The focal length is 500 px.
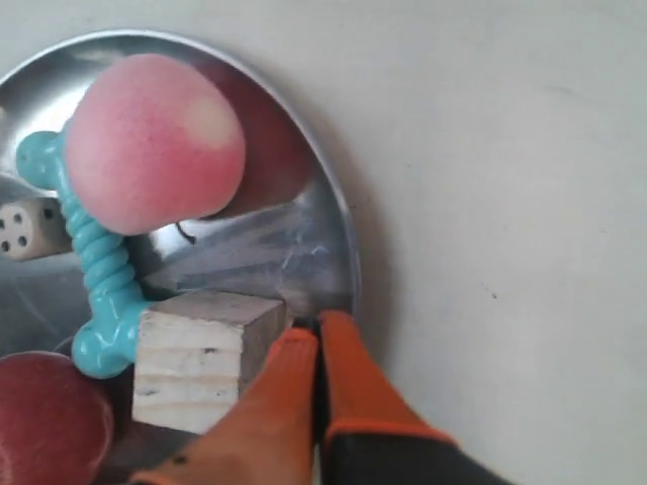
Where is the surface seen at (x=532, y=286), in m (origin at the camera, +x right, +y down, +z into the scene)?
(0.094, 0.029, 0.225)

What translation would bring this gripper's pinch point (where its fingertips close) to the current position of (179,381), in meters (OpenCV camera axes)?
(-0.060, 0.035, 0.092)

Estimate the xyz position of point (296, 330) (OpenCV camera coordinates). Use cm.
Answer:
(-0.5, 2.3, 10.7)

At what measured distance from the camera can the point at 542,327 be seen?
0.736 ft

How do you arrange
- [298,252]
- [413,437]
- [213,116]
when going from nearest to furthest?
[413,437] < [213,116] < [298,252]

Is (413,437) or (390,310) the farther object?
(390,310)

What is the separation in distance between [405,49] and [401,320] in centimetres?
13.1

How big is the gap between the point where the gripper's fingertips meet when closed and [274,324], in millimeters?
119

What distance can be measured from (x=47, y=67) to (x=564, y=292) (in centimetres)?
28.7

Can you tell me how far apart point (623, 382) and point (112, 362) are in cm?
23.4

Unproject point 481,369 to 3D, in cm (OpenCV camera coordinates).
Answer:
(7.4, 6.8, 23.2)

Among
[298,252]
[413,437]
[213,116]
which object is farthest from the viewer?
[298,252]

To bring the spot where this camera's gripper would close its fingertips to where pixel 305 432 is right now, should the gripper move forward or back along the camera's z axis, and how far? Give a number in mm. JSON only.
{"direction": "back", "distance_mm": 47}

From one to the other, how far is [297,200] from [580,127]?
134 millimetres

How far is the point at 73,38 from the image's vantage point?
0.267m

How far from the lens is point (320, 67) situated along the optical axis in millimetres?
251

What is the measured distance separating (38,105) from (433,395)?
0.261 metres

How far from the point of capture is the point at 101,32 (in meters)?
0.264

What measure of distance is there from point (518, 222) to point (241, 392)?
0.142 meters

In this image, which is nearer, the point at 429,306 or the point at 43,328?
the point at 429,306

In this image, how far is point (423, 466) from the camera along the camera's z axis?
6.2cm

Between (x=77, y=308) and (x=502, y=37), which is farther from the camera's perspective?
(x=77, y=308)

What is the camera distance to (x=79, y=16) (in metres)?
0.289

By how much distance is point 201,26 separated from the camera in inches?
10.59

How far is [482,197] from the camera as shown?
0.231 metres

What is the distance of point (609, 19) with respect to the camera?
21.7cm

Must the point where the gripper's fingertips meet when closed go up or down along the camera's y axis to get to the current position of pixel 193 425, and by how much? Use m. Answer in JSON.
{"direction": "down", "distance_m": 0.053}
